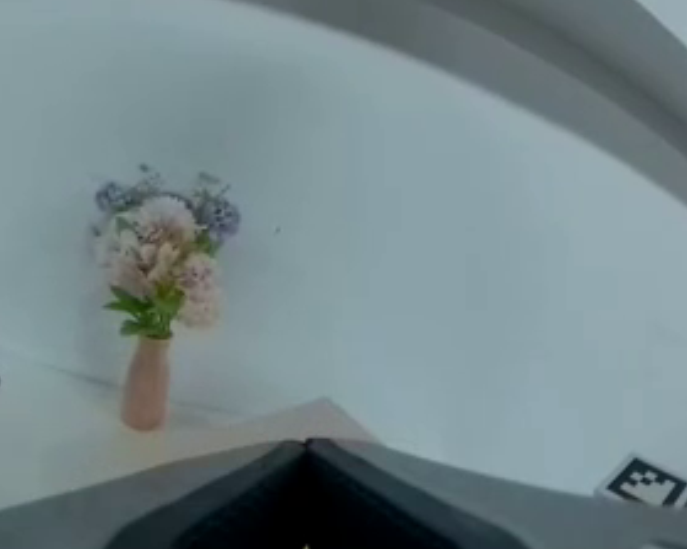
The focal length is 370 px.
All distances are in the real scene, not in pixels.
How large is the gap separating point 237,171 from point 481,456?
654mm

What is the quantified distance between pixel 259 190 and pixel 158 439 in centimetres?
35.4

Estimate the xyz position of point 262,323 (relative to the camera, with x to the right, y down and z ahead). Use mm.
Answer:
(-114, 70, 514)

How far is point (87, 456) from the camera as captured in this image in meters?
0.34

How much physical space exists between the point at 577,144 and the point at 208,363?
697mm

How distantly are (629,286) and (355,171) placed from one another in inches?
23.60

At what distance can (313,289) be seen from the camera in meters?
0.52

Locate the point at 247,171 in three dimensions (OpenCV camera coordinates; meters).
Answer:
(-0.126, -0.138, 0.471)

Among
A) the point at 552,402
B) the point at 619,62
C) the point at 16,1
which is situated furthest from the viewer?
the point at 552,402

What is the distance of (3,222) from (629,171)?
41.54 inches

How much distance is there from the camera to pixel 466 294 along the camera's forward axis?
573 millimetres

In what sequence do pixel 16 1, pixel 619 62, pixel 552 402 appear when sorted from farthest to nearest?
pixel 552 402 > pixel 619 62 > pixel 16 1

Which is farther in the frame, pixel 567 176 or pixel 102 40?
pixel 567 176

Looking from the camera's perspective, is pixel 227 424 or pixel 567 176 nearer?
pixel 227 424

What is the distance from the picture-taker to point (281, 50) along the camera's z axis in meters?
0.45

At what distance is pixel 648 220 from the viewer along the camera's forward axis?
0.64m

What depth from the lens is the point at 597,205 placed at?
1.977ft

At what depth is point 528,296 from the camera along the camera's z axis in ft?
1.97

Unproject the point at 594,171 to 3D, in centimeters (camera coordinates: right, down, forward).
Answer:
(44.8, -18.0, 59.0)

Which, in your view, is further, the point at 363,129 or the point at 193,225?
the point at 363,129

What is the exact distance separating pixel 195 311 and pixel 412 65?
17.46 inches

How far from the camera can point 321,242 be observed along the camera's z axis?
1.673ft

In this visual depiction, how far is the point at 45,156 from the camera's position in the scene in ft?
1.33
